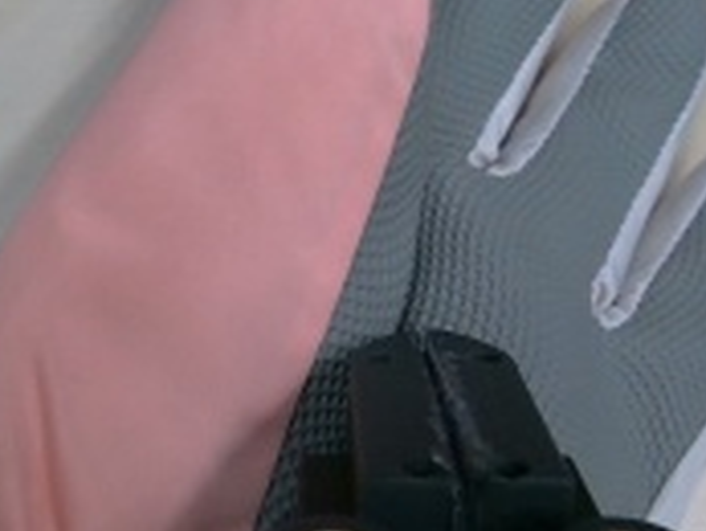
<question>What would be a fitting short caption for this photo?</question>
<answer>Black gripper over grey mesh fabric</answer>
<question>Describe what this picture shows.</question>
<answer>A black gripper is at the bottom of a close-up view of grey textured mesh material with pale-edged slits, beside a smooth pink fabric-like area.</answer>
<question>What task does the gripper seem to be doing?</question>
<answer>It seems to be handling or pinching a piece of fabric.</answer>
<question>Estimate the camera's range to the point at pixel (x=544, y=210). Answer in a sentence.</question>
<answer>The point at pixel (x=544, y=210) appears at a camera distance of 14.4 cm.</answer>
